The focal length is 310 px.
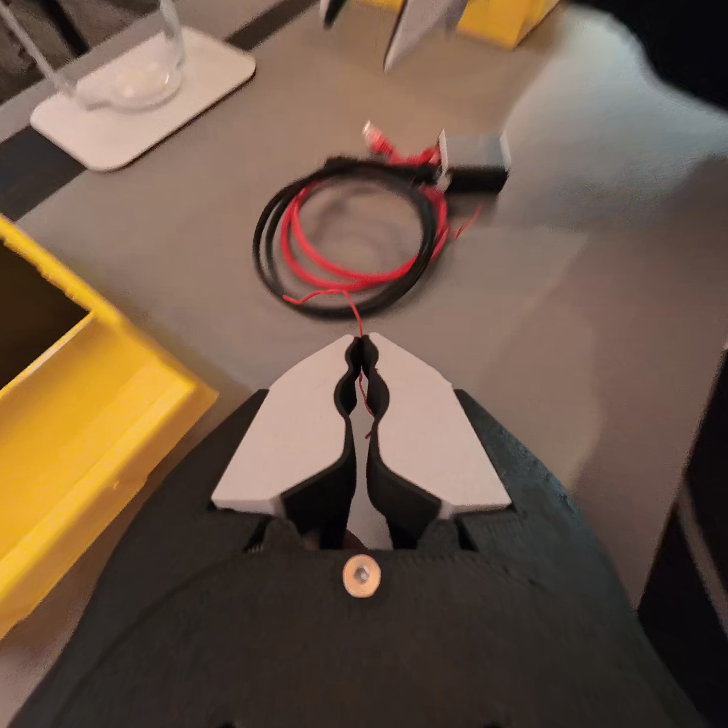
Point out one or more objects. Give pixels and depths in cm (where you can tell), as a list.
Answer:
- red ethernet cord (315, 252)
- thin red twist tie (353, 306)
- red plug (378, 143): 29.6 cm
- black ethernet cord (268, 236)
- switch (474, 163): 26.5 cm

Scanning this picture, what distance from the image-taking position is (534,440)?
20.5 cm

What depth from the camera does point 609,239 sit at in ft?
0.857

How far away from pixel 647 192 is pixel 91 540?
0.490 meters

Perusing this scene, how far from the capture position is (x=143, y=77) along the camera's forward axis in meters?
0.351

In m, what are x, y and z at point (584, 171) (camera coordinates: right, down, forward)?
(0.209, -0.183, 0.289)

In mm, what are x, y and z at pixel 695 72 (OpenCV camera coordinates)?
(247, -217, 228)

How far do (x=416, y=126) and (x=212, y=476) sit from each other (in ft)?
1.258

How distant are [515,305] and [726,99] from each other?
22.7 centimetres

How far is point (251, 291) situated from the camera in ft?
0.842

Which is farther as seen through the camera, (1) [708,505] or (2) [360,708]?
(1) [708,505]

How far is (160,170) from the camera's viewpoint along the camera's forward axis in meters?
0.312

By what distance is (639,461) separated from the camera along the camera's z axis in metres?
0.198

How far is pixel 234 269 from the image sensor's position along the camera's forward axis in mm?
265

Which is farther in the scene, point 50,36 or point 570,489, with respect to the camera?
point 50,36

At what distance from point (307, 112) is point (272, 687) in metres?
0.438

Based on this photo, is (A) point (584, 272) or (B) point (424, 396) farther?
(A) point (584, 272)

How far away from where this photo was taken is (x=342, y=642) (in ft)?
0.139
